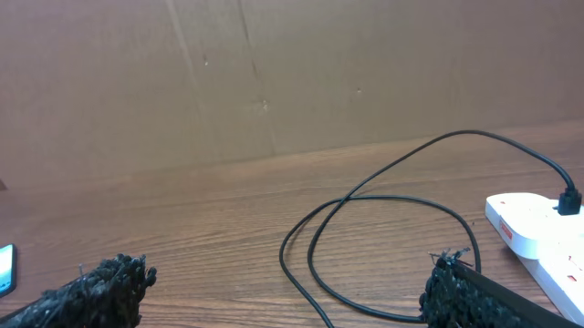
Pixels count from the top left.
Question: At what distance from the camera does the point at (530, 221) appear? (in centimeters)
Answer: 26.5 cm

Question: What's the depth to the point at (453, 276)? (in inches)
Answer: 3.3 in

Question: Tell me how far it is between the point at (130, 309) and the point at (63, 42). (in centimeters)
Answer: 76.3 cm

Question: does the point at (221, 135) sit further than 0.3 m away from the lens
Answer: Yep

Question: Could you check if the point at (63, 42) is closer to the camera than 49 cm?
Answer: Nope

